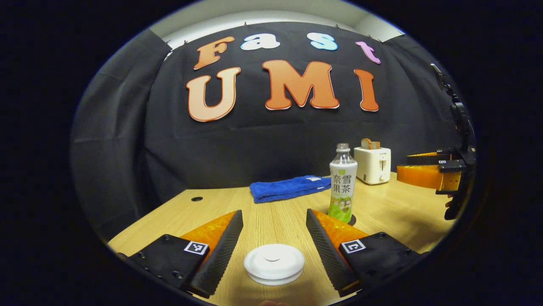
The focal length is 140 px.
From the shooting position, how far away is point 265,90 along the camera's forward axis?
0.57 meters

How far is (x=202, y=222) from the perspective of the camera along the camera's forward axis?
32.3cm

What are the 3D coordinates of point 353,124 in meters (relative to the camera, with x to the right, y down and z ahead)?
(0.413, -0.181, 0.589)

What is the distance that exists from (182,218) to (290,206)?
1.206 feet

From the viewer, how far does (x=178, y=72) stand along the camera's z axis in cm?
51.7

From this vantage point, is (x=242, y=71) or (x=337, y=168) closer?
(x=337, y=168)

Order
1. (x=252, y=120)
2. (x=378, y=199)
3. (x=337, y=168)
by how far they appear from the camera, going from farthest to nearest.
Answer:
(x=252, y=120) > (x=378, y=199) > (x=337, y=168)

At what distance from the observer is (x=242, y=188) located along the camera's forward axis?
25.35 inches

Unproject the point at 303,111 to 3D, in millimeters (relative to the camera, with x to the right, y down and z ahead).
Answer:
(148, -235, 599)

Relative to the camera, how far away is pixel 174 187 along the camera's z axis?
0.62 m

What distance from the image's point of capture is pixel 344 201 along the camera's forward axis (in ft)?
0.80

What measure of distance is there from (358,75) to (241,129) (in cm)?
75.0

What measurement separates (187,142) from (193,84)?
14.06 inches

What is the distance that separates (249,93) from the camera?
0.57 metres

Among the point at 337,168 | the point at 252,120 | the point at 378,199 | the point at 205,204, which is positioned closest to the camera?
the point at 337,168

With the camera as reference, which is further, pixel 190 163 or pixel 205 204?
pixel 190 163

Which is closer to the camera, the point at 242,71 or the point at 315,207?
the point at 315,207

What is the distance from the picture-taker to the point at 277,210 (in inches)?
15.85

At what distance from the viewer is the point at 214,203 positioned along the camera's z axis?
0.47 metres

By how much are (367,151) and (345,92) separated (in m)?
0.36

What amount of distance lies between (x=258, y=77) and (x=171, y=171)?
2.377ft

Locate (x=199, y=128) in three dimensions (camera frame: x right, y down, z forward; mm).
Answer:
(-356, -149, 581)

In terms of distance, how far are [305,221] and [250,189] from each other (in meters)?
0.36
